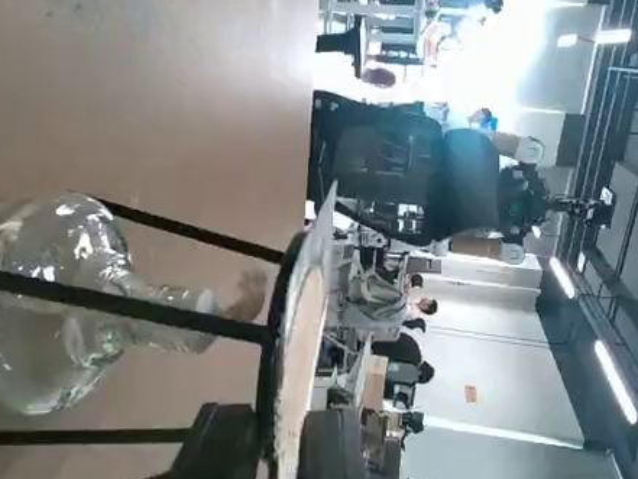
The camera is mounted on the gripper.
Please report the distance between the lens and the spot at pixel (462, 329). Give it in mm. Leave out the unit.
6521
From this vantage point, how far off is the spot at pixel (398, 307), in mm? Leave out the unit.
4572
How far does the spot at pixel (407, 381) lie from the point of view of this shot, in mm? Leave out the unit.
2743
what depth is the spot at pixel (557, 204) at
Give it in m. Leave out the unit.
2.224
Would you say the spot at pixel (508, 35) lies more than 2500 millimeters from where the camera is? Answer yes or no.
Yes
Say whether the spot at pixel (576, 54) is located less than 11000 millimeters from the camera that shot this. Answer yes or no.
Yes
